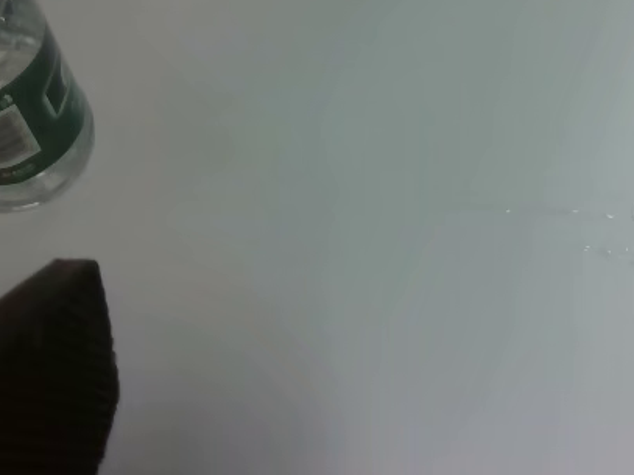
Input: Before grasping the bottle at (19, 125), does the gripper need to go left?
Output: Yes
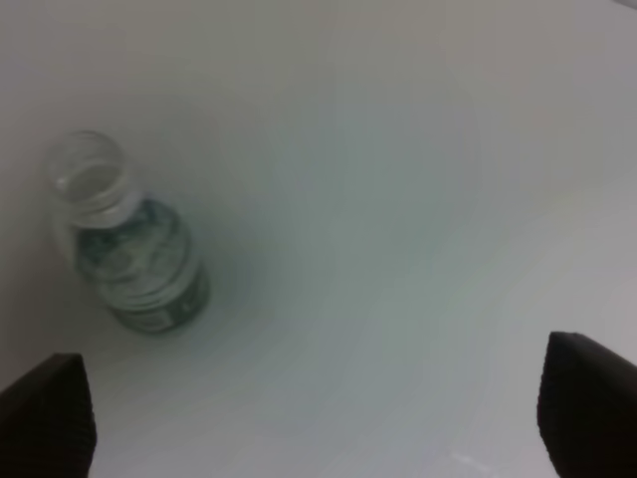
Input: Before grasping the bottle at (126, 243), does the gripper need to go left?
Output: Yes
